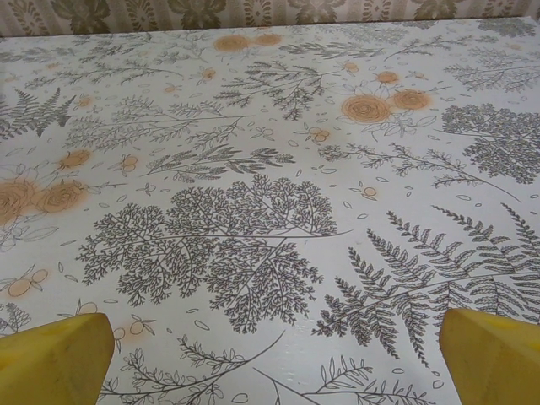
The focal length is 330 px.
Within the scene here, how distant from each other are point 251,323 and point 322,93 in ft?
0.693

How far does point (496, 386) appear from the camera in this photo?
0.072 m

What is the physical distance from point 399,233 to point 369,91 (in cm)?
15.2

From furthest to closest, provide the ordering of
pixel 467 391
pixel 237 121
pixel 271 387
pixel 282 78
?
pixel 282 78 → pixel 237 121 → pixel 271 387 → pixel 467 391

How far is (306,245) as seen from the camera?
0.633 feet

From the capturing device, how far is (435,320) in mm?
162

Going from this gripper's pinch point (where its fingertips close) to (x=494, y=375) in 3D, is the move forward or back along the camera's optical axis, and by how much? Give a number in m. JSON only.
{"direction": "back", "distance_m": 0.021}

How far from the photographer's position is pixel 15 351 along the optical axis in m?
0.071

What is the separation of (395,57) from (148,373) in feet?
1.113

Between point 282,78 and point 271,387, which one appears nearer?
point 271,387

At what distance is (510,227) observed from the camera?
195mm

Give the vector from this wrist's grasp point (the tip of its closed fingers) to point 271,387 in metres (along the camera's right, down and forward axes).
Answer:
(-0.002, 0.047, 0.053)

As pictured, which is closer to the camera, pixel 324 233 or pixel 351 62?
pixel 324 233

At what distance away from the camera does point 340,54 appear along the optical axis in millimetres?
339

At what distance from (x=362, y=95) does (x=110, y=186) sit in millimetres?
218

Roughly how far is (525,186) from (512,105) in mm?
97

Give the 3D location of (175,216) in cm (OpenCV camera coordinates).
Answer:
(-6.2, 0.9, 21.2)

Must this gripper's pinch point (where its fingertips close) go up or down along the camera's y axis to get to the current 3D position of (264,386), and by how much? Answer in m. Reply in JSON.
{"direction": "down", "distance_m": 0.047}

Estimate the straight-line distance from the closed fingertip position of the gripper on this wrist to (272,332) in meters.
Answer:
0.074

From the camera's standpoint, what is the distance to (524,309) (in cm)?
16.3

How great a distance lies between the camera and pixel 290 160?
0.788ft

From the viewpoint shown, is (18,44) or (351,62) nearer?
(351,62)

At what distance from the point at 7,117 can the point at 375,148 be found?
32.0 cm

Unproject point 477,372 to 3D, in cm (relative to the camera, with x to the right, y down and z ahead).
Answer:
(5.0, 4.1, 7.8)

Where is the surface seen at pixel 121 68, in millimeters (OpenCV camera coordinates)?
(-157, -139, 340)

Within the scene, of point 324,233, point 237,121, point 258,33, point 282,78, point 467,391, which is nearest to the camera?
point 467,391

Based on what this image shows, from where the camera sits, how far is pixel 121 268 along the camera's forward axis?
18.9 cm
